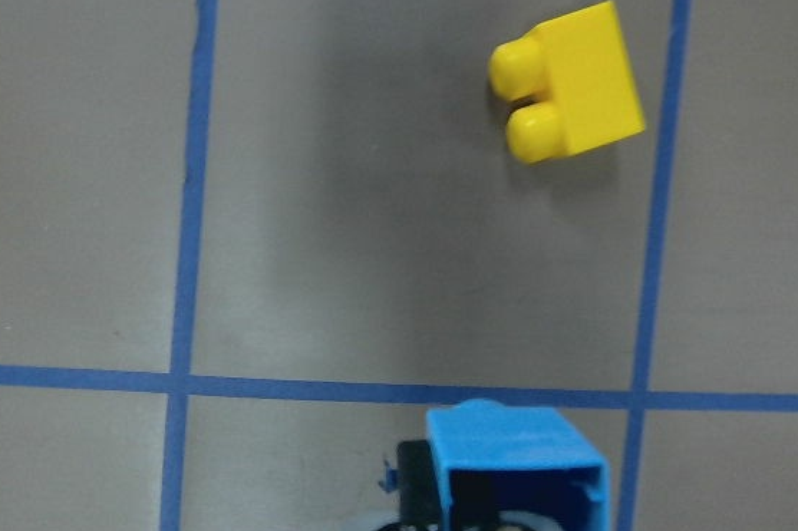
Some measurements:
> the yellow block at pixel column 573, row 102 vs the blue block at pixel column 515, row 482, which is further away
the yellow block
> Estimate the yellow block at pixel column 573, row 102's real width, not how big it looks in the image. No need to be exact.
60 millimetres
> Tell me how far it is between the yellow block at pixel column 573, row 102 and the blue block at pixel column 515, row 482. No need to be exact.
217 millimetres
